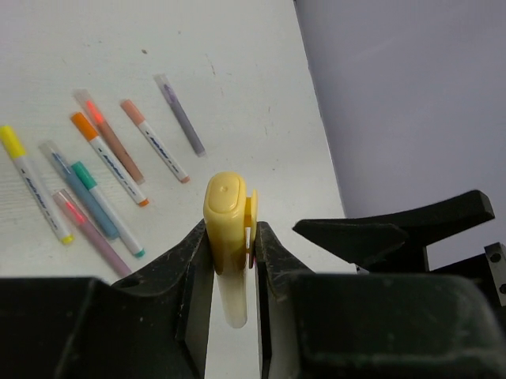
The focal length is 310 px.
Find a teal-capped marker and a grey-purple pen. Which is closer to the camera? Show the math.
Teal-capped marker: pixel (83, 174), depth ≈ 31.9 cm
Grey-purple pen: pixel (160, 79), depth ≈ 40.7 cm
Compare the depths: 31.9 < 40.7
Closer: teal-capped marker
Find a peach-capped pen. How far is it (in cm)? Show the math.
Position in the image: (130, 110)
Endpoints: (124, 101), (186, 182)
Size in pixels = sqrt((186 - 124)^2 + (182 - 101)^2) = 102 px
Physical size ≈ 12.2 cm
Distance from the camera = focal length * physical size / size in pixels = 310 * 12.2 / 102 = 37.1 cm
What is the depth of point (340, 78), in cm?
68.2
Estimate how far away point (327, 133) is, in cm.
72.7
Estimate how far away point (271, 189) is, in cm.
52.5
